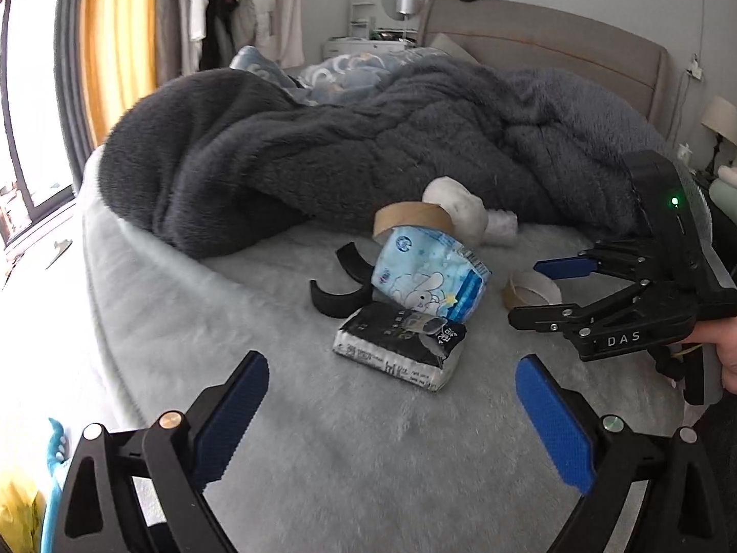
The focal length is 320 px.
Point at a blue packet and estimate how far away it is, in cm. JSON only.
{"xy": [425, 271], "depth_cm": 22.0}
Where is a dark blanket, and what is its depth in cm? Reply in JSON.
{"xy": [215, 162], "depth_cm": 22.2}
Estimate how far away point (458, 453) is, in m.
0.148
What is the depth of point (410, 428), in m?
0.159
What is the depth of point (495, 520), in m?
0.117
